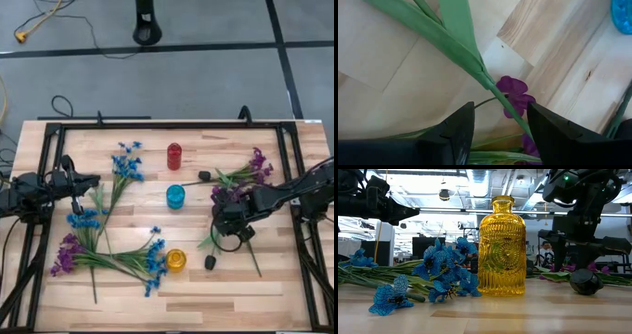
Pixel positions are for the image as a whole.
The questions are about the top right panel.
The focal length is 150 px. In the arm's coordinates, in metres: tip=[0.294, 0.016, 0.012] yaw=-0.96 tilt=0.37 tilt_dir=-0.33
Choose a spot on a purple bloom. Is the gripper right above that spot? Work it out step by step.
Purple bloom: at (515, 93)
Spot straight below the gripper: (492, 101)
Error right in the image ≈ 0.018 m
Error up in the image ≈ 0.007 m
Image right, in the arm's axes = (cos(yaw), sin(yaw)) = (cos(-0.96), sin(-0.96)) = (0.574, -0.819)
Image up, in the arm's axes = (-sin(yaw), cos(yaw)) = (0.819, 0.574)
Move = error right × image right + error up × image up = 0.018 × (0.574, -0.819) + 0.007 × (0.819, 0.574) = (0.016, -0.011) m
Target = tip + move = (0.294, 0.016) + (0.016, -0.011) = (0.310, 0.005) m
Distance to move = √(0.016² + (-0.011)²) = 0.019 m
Lined up (within 0.02 m)? 0.019 < 0.02, so yes
